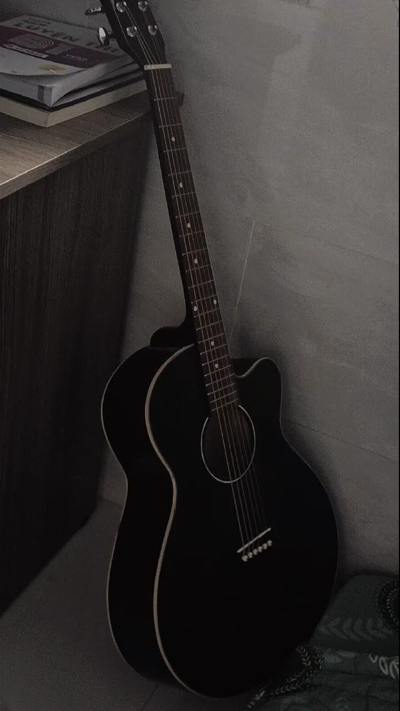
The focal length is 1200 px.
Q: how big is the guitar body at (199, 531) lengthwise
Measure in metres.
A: 0.46 meters
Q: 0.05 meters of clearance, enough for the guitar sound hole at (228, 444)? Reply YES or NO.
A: NO
